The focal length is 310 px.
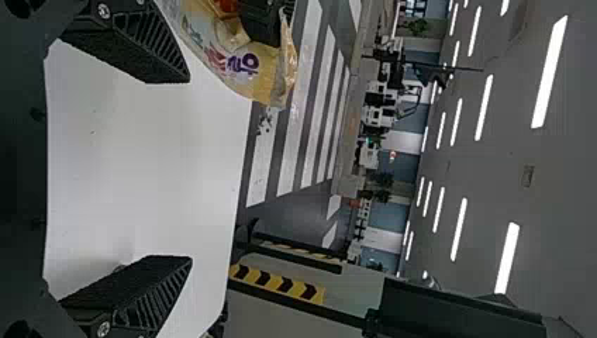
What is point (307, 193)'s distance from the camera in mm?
4656

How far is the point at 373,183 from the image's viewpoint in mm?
13417

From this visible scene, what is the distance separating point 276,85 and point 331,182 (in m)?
6.33

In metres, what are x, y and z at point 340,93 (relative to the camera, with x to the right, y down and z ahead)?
(0.673, -1.359, 5.611)

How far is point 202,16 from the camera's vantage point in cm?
25.4

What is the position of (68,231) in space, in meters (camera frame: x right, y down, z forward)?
(-0.257, 0.070, 0.331)

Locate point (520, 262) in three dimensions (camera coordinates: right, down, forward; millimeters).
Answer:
(2399, 1052, 3352)

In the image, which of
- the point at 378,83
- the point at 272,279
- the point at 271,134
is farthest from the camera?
the point at 378,83

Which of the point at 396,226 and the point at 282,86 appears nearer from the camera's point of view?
the point at 282,86

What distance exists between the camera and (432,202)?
927.4 cm

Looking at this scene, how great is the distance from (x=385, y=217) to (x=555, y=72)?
10560mm

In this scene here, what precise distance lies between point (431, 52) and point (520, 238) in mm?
11616

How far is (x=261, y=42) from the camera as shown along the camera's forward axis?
260mm

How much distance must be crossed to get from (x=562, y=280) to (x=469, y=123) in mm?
4862

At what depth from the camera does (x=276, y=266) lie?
8.799ft

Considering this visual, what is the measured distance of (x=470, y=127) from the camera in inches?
261.22

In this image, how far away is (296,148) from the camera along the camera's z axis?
3692mm

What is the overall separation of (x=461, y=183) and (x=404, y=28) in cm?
941.3

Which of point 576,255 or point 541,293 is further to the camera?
point 541,293

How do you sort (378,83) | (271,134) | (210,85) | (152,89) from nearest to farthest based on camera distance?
(152,89)
(210,85)
(271,134)
(378,83)

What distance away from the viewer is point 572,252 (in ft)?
8.37

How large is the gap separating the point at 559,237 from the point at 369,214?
1097.3 cm

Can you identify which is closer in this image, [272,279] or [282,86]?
[282,86]
